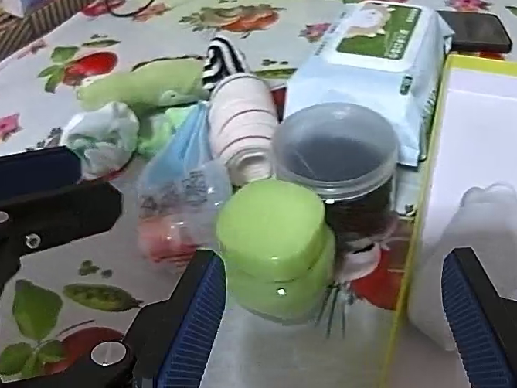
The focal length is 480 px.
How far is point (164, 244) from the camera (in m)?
0.249
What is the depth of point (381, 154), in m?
0.253
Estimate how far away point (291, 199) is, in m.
0.227
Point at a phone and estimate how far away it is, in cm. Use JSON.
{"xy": [475, 30], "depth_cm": 46.4}
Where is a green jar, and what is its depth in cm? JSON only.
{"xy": [277, 246], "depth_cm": 20.7}
